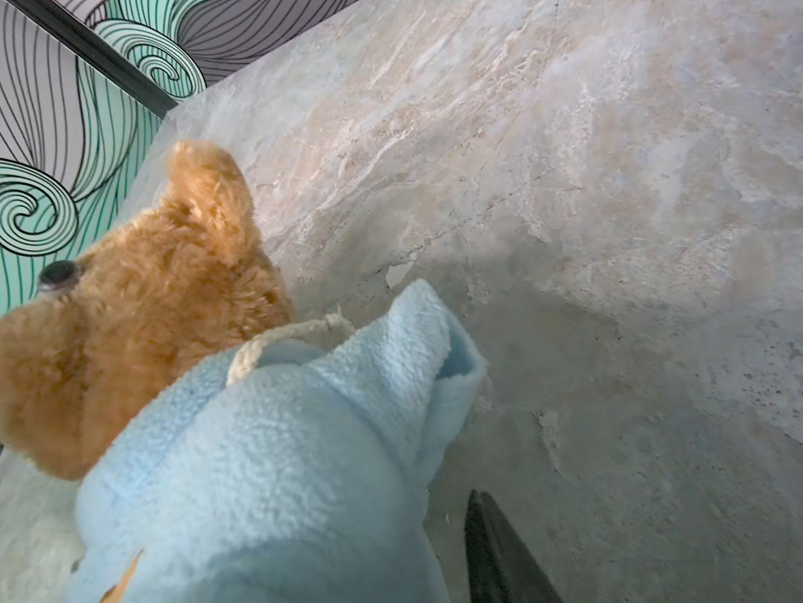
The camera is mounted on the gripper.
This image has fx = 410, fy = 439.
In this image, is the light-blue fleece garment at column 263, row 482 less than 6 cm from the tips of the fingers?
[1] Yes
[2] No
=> 1
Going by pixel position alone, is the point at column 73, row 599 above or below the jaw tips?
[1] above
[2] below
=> 2
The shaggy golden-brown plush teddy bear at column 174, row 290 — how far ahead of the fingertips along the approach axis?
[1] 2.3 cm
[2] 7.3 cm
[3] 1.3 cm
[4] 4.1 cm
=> 2
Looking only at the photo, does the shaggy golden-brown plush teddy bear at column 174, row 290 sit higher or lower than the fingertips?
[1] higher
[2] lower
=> 1
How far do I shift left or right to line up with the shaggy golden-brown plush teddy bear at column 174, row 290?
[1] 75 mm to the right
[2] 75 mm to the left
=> 2
